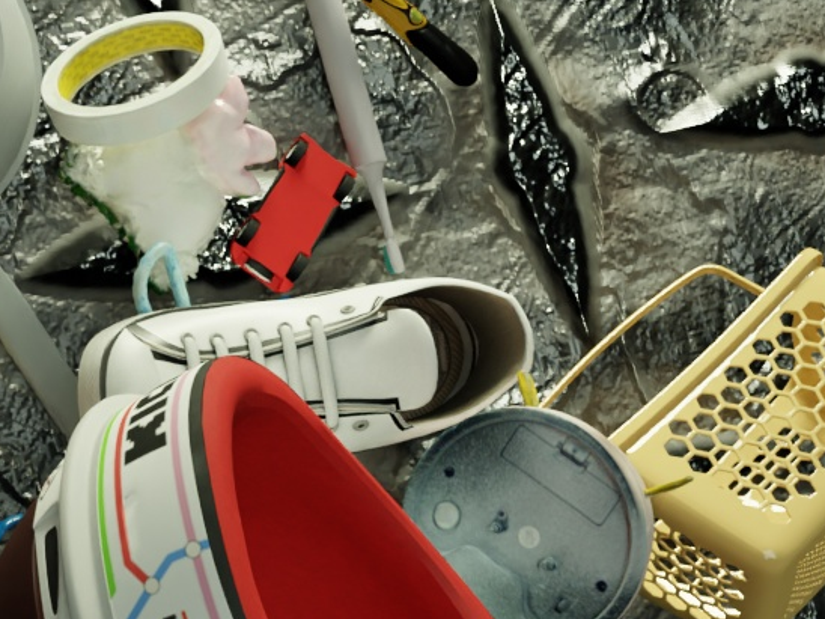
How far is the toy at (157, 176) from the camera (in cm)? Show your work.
Edge pixels: (109, 215), (241, 83)
Actual size ≈ 9.6 cm
Apparent size = √((241 - 109)² + (215 - 83)²) = 187 px
Focal length ≈ 1380 px
Depth = focal length · actual size / apparent size = 1380 · 9.6 / 187 = 70.8 cm
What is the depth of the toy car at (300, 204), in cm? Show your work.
Edge pixels: (330, 155), (253, 276)
Actual size ≈ 7.6 cm
Apparent size = √((330 - 253)² + (276 - 155)²) = 143 px
Depth = focal length · actual size / apparent size = 1380 · 7.6 / 143 = 73.3 cm
